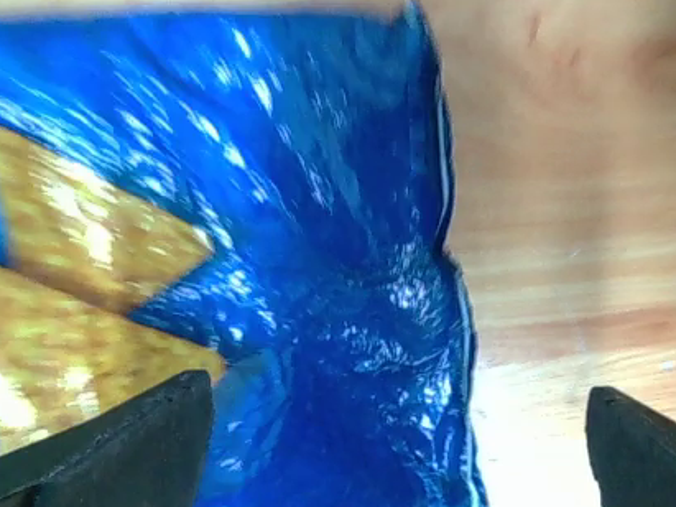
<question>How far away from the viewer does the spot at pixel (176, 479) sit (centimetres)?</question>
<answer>The spot at pixel (176, 479) is at a depth of 12.7 centimetres.</answer>
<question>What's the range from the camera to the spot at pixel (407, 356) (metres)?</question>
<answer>The estimated depth of the spot at pixel (407, 356) from the camera is 0.201 metres.</answer>
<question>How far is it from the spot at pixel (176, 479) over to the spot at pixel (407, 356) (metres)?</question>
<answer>The Euclidean distance from the spot at pixel (176, 479) to the spot at pixel (407, 356) measures 0.092 metres.</answer>
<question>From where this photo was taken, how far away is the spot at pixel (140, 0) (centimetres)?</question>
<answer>The camera sees the spot at pixel (140, 0) at a depth of 19.7 centimetres.</answer>
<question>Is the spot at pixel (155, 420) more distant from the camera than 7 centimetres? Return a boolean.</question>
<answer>True</answer>
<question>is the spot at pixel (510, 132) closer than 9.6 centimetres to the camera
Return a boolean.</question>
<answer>False</answer>
